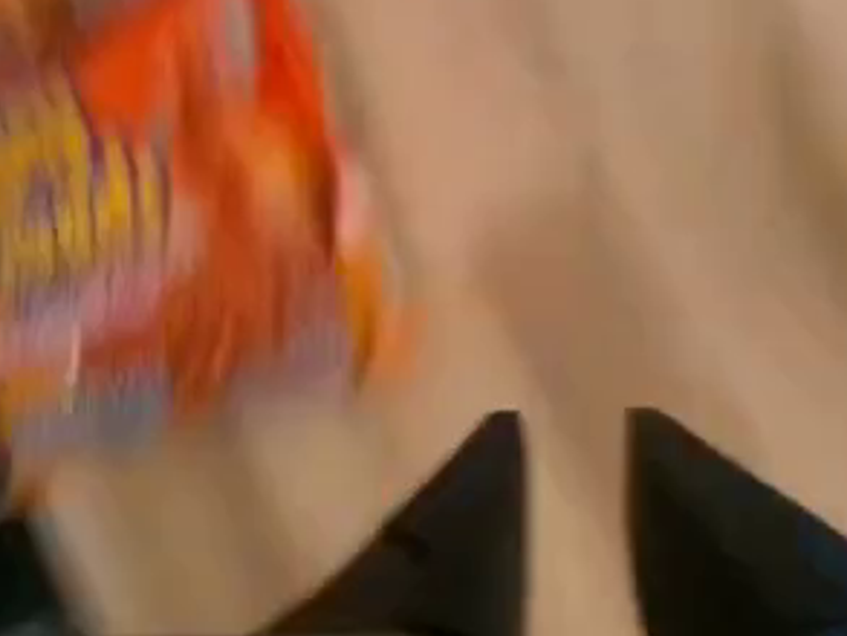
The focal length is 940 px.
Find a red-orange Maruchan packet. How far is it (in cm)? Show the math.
Pixel: (157, 189)
Opposite edges: (105, 27), (209, 409)
Size in the image = sqrt((209 - 105)**2 + (409 - 27)**2) = 396 px
Real size ~ 9.2 cm
Distance = focal length * real size / size in the image = 940 * 9.2 / 396 = 21.8 cm
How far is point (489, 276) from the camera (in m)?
0.221
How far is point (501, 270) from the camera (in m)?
0.219
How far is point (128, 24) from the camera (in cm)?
21.1
